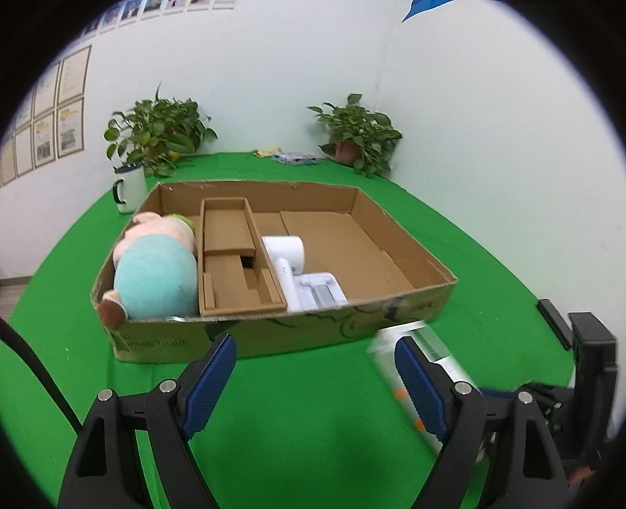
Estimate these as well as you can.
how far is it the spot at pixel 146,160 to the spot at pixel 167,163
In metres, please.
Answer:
0.094
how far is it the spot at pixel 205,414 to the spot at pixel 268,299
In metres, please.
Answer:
0.163
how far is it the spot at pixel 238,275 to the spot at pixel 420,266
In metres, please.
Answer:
0.276
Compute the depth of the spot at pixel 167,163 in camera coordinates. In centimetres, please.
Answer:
76.0
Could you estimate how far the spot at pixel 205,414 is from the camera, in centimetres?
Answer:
7.1
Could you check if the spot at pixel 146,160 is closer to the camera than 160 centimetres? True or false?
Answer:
True.
